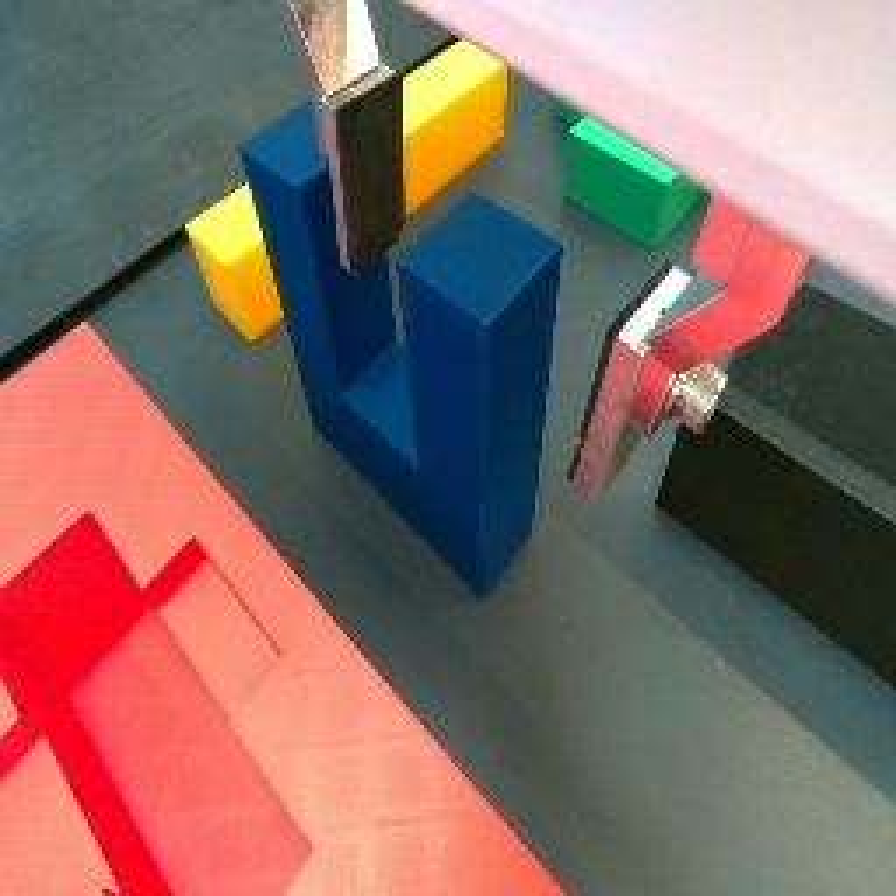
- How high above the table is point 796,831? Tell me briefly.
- Point 796,831 is 0 mm above the table.
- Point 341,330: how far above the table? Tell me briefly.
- Relative to the table, the height of point 341,330 is 56 mm.
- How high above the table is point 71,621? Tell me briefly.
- Relative to the table, the height of point 71,621 is 30 mm.
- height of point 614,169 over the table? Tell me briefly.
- Relative to the table, the height of point 614,169 is 24 mm.
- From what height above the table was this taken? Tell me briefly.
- The camera is 183 mm above the table.
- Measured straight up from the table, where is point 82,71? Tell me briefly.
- Relative to the table, the height of point 82,71 is 64 mm.
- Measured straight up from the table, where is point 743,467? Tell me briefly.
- Relative to the table, the height of point 743,467 is 37 mm.
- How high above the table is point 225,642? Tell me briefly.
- Point 225,642 is 44 mm above the table.
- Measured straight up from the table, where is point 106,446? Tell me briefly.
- Relative to the table, the height of point 106,446 is 54 mm.
